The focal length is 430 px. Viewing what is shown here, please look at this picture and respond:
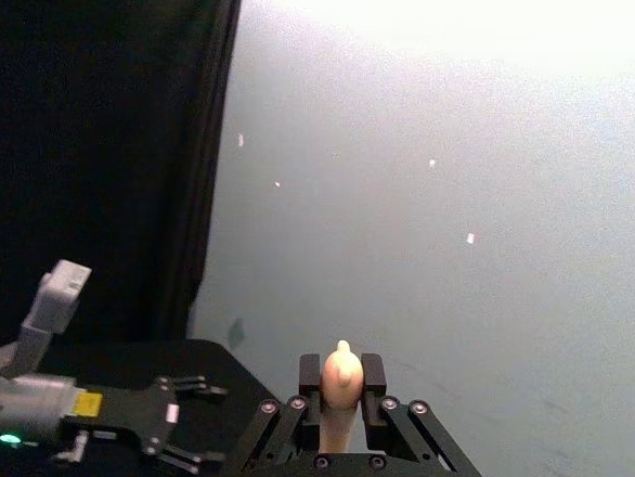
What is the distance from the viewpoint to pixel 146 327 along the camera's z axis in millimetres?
1061

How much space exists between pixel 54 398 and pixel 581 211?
1.706 feet

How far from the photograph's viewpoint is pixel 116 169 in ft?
3.173

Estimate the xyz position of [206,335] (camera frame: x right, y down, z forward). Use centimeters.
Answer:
(-26.3, 23.0, 101.4)

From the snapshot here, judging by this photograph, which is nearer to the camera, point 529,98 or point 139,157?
point 529,98

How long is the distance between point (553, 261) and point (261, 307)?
0.547 meters

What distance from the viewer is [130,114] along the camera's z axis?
3.157 feet

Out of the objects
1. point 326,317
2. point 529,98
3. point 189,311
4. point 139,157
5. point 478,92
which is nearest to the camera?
point 529,98

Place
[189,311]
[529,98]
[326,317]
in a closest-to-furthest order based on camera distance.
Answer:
[529,98], [326,317], [189,311]

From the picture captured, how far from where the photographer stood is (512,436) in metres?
0.445

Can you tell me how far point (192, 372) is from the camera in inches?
31.48

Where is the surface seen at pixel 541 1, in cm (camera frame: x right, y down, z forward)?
(24.4, -25.9, 45.6)

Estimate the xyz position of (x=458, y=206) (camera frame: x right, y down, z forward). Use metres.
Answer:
(0.172, -0.039, 0.517)

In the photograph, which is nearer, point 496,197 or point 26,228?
point 496,197

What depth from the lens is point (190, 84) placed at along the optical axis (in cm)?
102.2

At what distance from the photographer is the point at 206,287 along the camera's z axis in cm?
103.6

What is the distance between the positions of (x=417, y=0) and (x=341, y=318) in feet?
1.559

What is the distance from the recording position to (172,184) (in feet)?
3.416

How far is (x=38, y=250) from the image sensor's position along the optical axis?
0.913m

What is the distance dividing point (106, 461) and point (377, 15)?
2.374 feet

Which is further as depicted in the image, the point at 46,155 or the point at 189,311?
the point at 189,311

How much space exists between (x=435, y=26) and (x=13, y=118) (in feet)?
2.685

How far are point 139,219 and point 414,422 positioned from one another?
989 mm
